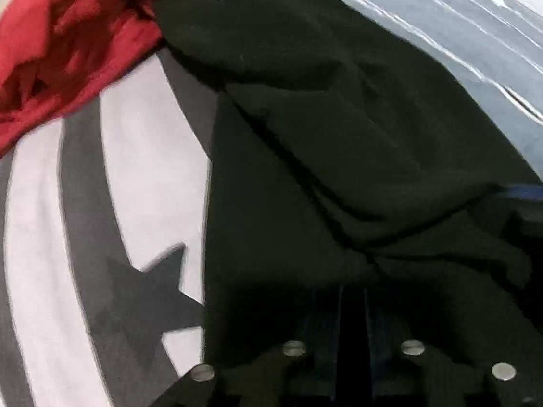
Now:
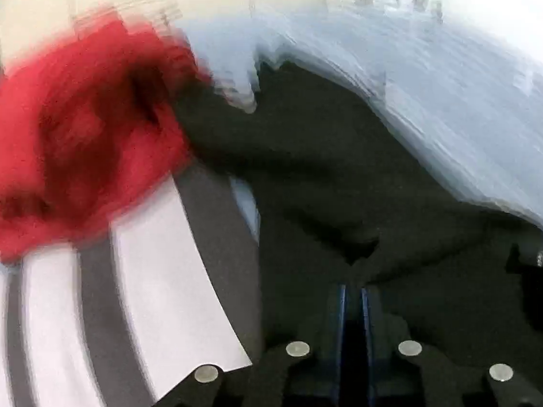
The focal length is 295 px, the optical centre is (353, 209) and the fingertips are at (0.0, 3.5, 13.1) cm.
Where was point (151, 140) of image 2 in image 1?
[137, 28]
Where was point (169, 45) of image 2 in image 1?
out of view
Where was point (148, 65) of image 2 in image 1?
out of view
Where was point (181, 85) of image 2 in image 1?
out of view
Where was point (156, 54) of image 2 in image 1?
out of view
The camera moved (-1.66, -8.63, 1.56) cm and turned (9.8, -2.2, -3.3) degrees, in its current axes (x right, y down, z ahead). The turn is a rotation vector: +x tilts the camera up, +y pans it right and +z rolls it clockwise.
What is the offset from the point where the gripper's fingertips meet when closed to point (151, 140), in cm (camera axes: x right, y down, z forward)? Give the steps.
Same point in image 1: (137, 28)
Lens distortion: too large to triangulate
Depth ≈ 18.8 cm
Right of the camera ≈ -15.9 cm
Down from the camera ≈ -5.5 cm
From the fingertips = (right, down, depth) - fingertips = (-15.9, -5.5, 18.8) - (0.0, 3.5, 13.1) = (-15.9, -9.0, 5.7) cm
Between the fingers? no
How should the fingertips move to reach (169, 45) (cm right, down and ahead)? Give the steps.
Same point in image 1: out of view, so can't triangulate
Depth ≈ 17.5 cm
Right of the camera ≈ -14.8 cm
Down from the camera ≈ -13.2 cm
From the fingertips = (right, down, depth) - fingertips = (-14.8, -13.2, 17.5) - (0.0, 3.5, 13.1) = (-14.8, -16.7, 4.4) cm
Between the fingers? no
